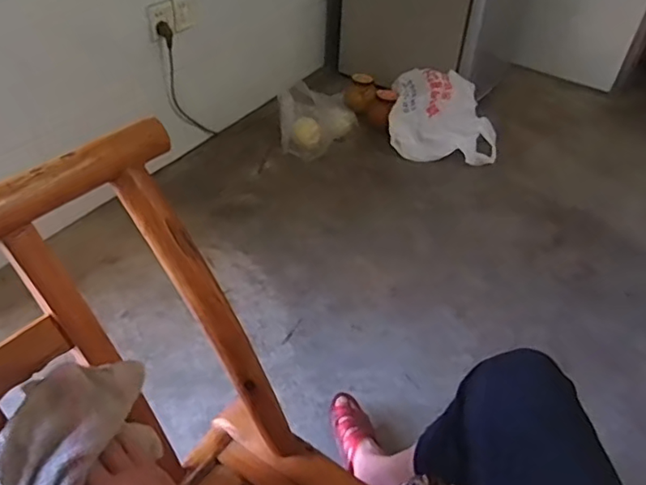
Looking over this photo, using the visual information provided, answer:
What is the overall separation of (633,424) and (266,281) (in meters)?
0.858

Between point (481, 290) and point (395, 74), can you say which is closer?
point (481, 290)

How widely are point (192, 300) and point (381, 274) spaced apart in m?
0.866

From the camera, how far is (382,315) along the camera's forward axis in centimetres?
129.3

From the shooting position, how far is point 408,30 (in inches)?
79.42

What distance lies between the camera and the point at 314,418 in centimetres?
107.4

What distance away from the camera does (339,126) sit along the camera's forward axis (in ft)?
5.858

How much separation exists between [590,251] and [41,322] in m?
1.461

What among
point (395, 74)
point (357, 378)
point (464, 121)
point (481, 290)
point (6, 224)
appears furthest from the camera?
point (395, 74)

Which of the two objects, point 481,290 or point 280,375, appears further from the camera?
point 481,290

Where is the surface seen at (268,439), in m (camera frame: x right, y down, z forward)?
(-0.062, 0.227, 0.640)

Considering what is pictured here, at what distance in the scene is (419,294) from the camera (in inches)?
53.11

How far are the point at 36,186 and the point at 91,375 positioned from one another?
0.169 metres

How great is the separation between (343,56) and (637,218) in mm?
1216

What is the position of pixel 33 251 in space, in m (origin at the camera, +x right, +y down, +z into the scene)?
(-0.241, 0.007, 0.470)

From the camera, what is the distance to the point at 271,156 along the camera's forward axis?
1.727m

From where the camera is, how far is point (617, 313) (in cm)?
134.2

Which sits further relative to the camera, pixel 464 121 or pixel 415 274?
pixel 464 121

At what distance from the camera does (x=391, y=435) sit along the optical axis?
107.5 cm

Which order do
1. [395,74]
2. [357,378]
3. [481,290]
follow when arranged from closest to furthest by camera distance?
[357,378] → [481,290] → [395,74]

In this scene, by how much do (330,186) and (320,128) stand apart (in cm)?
23.6

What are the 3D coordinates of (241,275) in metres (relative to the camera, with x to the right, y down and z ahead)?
(-0.202, 0.081, 1.376)

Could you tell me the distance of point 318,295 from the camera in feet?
4.351
